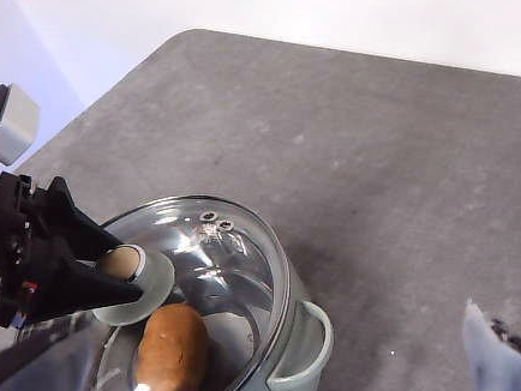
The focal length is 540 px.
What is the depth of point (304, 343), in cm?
41.3
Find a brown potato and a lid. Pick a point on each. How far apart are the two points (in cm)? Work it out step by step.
Brown potato: pixel (172, 360), depth ≈ 44.8 cm
Lid: pixel (226, 254), depth ≈ 51.5 cm
Difference in the image plane ≈ 9.2 cm
Depth difference = 51.5 − 44.8 = 6.7 cm
Total distance = √(difference in the image plane² + depth difference²) = √(9.2² + 6.7²) = 11.4 cm
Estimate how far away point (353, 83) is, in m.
0.795
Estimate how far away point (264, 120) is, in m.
0.793
